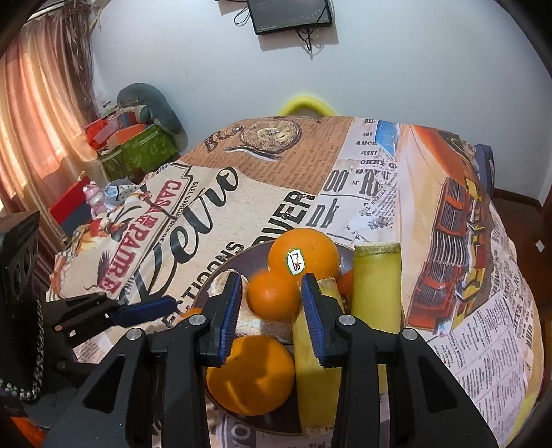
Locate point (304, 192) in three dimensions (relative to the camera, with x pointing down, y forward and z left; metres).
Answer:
(-0.055, 0.315, -0.052)

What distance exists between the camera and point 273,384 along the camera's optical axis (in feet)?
0.337

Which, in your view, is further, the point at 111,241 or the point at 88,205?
the point at 88,205

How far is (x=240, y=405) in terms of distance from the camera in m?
0.098

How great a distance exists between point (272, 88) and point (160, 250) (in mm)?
1122

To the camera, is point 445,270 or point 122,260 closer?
point 445,270

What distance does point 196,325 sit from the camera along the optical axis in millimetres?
74

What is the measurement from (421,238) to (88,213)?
43.96 inches

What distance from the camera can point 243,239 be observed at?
0.899 ft

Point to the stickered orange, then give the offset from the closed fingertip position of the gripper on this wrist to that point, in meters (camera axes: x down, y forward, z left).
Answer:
[304, 258], offset (-0.012, 0.037, -0.026)

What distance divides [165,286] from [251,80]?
1203 millimetres

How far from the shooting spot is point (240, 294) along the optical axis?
0.110m

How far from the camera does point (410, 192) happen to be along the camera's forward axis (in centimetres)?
24.9

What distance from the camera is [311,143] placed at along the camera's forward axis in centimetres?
39.6

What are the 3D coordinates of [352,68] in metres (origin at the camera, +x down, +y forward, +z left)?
(-0.818, 0.803, -0.427)

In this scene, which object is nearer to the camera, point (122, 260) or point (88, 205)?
point (122, 260)

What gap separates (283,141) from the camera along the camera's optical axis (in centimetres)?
41.3

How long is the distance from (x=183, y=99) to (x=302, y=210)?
138.9 cm
